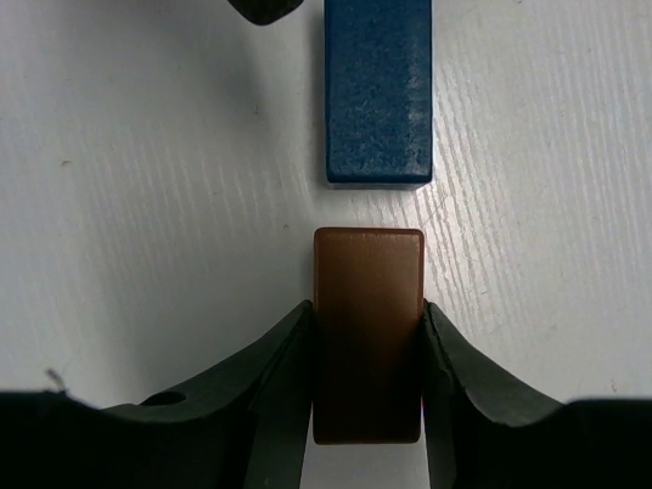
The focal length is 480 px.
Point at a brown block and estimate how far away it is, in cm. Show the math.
Location: (367, 326)
Edges: (369, 228), (369, 443)
Span in the image = 443 − 228 = 215 px
Real span ≈ 5.9 cm
Depth = focal length × real span ÷ span in the image = 480 × 5.9 ÷ 215 = 13.2 cm
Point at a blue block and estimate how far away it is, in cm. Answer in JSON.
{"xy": [378, 69], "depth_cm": 13.0}
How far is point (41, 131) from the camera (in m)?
0.15
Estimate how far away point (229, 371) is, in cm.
9.0
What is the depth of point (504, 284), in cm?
16.8
